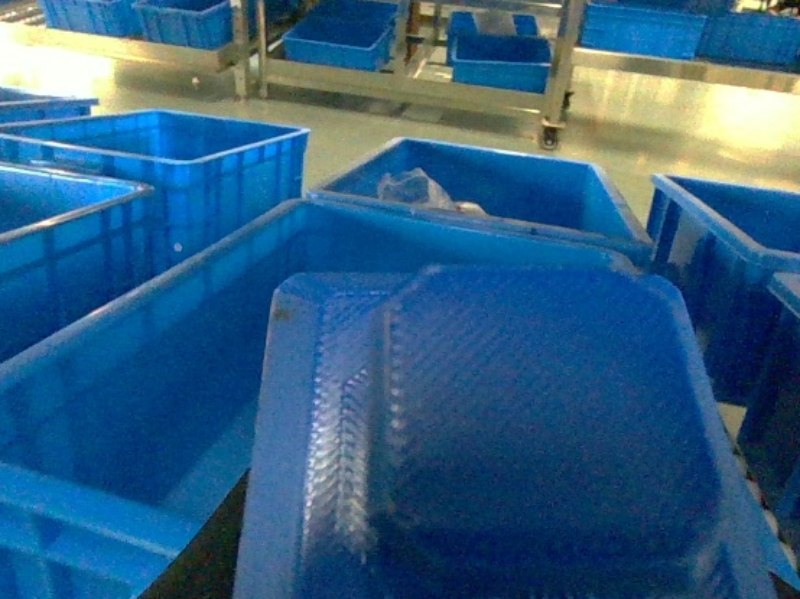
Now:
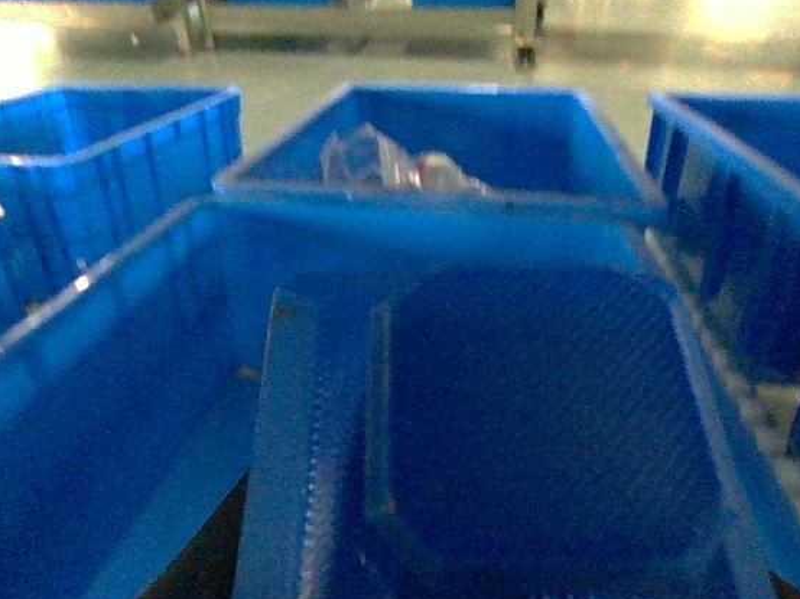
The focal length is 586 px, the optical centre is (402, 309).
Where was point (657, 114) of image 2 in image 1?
[658, 189]
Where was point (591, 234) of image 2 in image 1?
[593, 258]
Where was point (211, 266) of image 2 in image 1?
[299, 251]
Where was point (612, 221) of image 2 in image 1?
[610, 250]
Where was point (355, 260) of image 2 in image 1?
[410, 260]
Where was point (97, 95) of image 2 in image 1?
[187, 121]
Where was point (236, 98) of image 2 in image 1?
[305, 136]
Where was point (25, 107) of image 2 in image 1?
[128, 121]
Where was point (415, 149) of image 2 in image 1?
[452, 195]
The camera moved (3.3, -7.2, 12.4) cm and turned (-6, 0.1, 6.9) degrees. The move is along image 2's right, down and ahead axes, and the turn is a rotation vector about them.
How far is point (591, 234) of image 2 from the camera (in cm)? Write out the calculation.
Same point in image 1: (593, 258)
Lens distortion: small
With the camera's turn undone = (593, 258) rotated by (6, -0.1, -6.9) degrees = (584, 172)
Shift in y = 172 - 234 = -62 px
Pixels from centre = 172 - 309 = -137 px
Depth = (focal length * move down - pixels from centre * move ahead) / shift = (586 * (-7.2) - (-137) * 12.4) / (-62) = (-4219.2 - (-1698.8)) / (-62) = -2520.4 / (-62) = 40.7 cm
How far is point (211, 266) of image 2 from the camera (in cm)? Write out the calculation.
Same point in image 1: (299, 251)
Lens distortion: small
With the camera's turn undone = (299, 251) rotated by (6, -0.1, -6.9) degrees = (286, 201)
Shift in x = 286 - 211 = 75 px
Pixels from centre = 286 - 402 = -116 px
Depth = (focal length * move right - pixels from centre * move ahead) / shift = (586 * 3.3 - (-116) * 12.4) / 75 = (1933.8 - (-1438.4)) / 75 = 3372.2 / 75 = 45.0 cm
